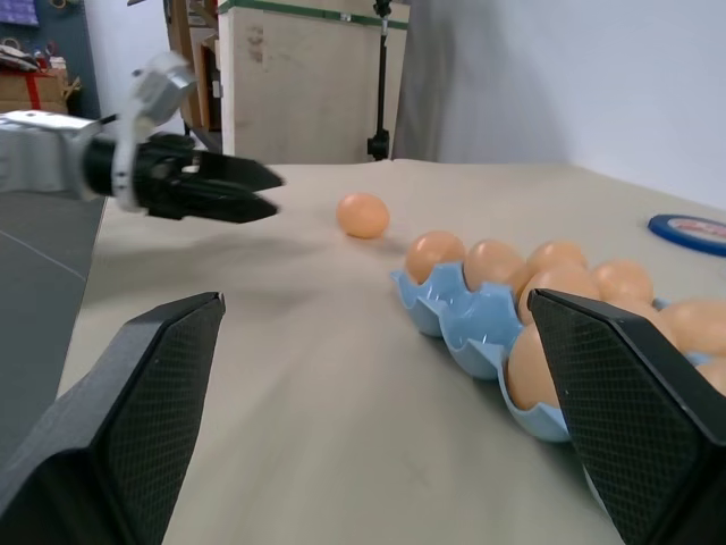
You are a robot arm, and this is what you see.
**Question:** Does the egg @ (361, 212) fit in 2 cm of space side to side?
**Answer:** No.

